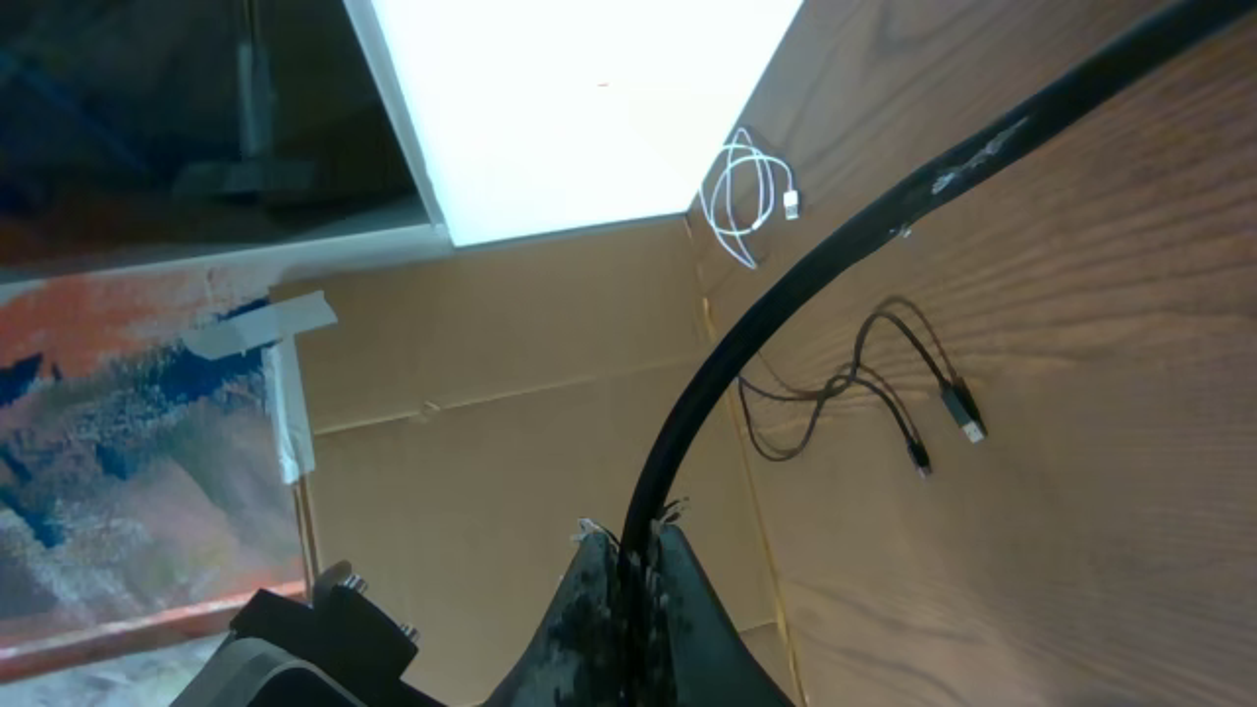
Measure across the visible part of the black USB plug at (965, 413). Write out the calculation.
True span ~ 4.3 cm
Opposite edges: (950, 383), (979, 441)
Span in pixels = sqrt((979 - 950)**2 + (441 - 383)**2) = 65 px
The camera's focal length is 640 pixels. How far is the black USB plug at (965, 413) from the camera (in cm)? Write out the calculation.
Distance = focal length * true span / span in pixels = 640 * 4.3 / 65 = 42.3 cm
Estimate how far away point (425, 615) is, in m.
0.82
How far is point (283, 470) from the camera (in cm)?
82.8
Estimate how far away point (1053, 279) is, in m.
0.35
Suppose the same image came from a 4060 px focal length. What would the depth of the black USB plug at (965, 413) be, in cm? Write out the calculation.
Distance = focal length * true span / span in pixels = 4060 * 4.3 / 65 = 268.6 cm
